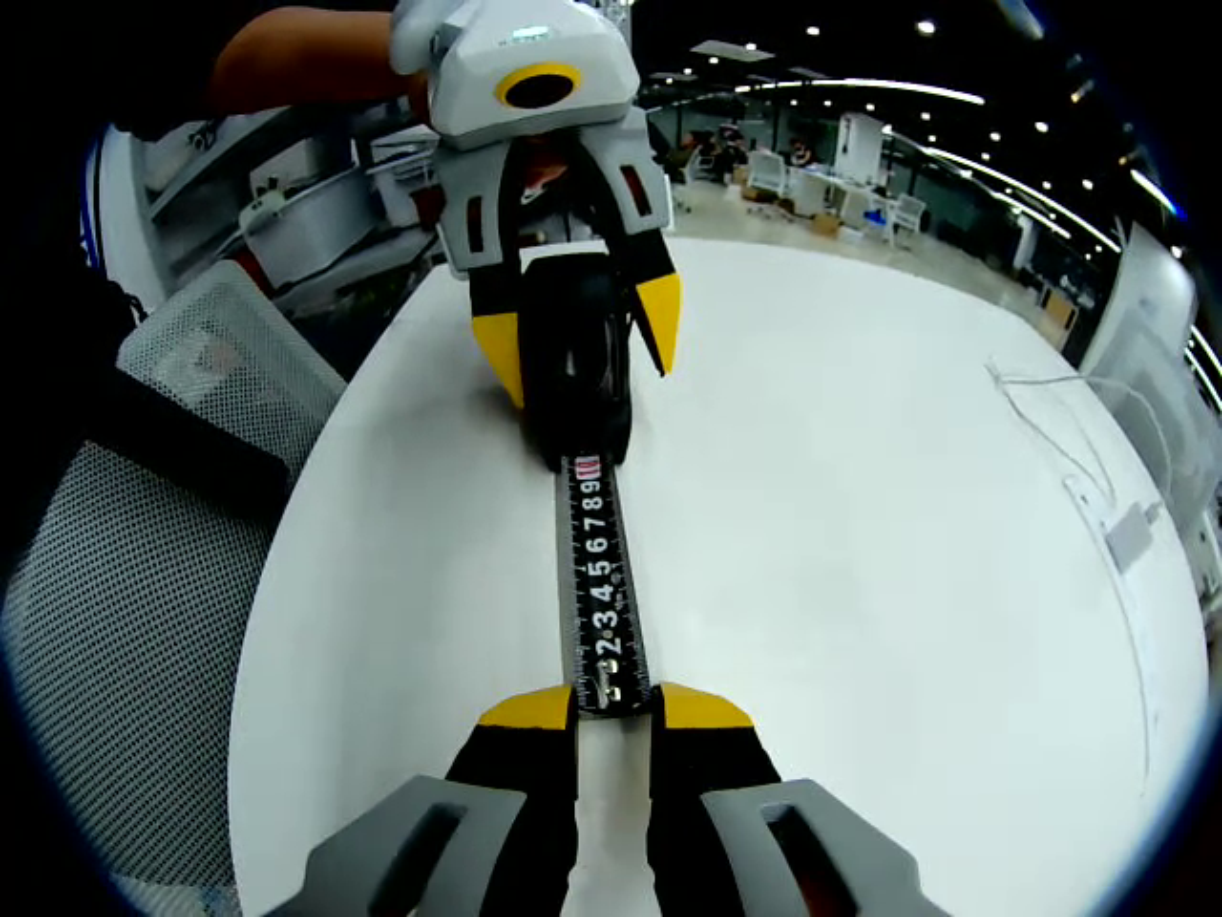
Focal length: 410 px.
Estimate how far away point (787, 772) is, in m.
0.10
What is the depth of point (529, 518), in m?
0.17
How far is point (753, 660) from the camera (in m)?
0.13
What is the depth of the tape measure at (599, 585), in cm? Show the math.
Physical span ≈ 2.4 cm
Endpoints: (563, 592), (630, 581)
Span in pixels = √((630 - 563)² + (592 - 581)²) = 68 px
Depth = focal length × physical span / span in pixels = 410 × 2.4 / 68 = 14.5 cm
